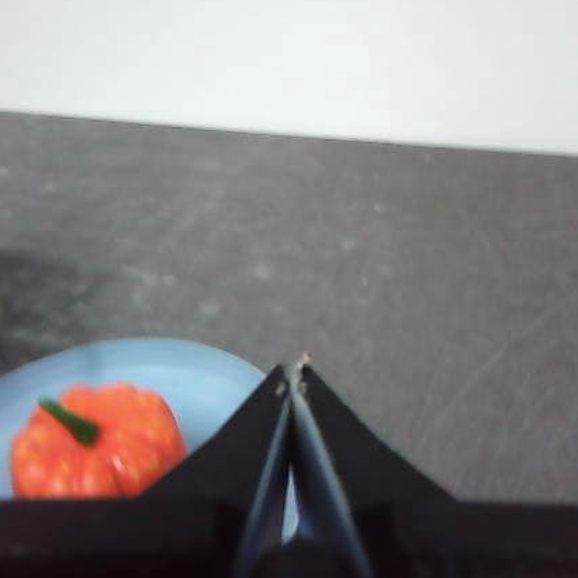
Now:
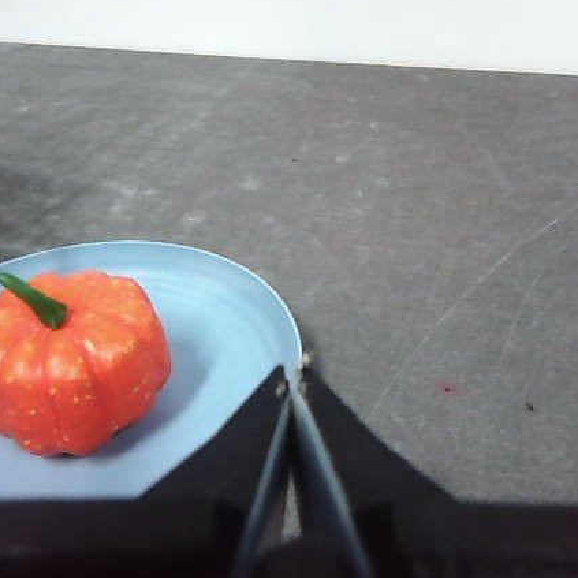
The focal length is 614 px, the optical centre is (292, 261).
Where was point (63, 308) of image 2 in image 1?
[95, 427]
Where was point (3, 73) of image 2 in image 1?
[30, 148]
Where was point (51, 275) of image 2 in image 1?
[83, 392]
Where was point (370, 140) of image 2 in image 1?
[375, 223]
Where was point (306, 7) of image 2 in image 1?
[315, 87]
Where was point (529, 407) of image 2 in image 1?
hidden
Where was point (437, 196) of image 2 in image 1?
[437, 286]
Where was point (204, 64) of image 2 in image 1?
[218, 139]
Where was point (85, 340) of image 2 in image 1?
[115, 459]
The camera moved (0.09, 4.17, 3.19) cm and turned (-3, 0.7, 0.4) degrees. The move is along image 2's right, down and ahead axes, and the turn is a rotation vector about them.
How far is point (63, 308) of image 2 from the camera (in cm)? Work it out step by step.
Same point in image 1: (95, 427)
Lens distortion: small
Corrected for the turn = (95, 427) rotated by (3, -0.7, -0.4) degrees = (90, 395)
Disparity in y = 395 − 308 = 87 px
Pixels from centre = 395 − 261 = 134 px
Depth = (focal length × move down − pixels from centre × move ahead) / disparity = (614 × 4.17 − 134 × 3.19) / 87 = (2560.38 − 427.46) / 87 = 2132.92 / 87 = 24.5 cm
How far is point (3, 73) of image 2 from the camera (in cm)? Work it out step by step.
Same point in image 1: (30, 148)
Lens distortion: small
Corrected for the turn = (30, 148) rotated by (3, -0.7, -0.4) degrees = (17, 116)
Disparity in y = 116 − 73 = 43 px
Pixels from centre = 116 − 261 = -145 px
Depth = (focal length × move down − pixels from centre × move ahead) / disparity = (614 × 4.17 − (-145) × 3.19) / 43 = (2560.38 − (-462.55)) / 43 = 3022.93 / 43 = 70.3 cm
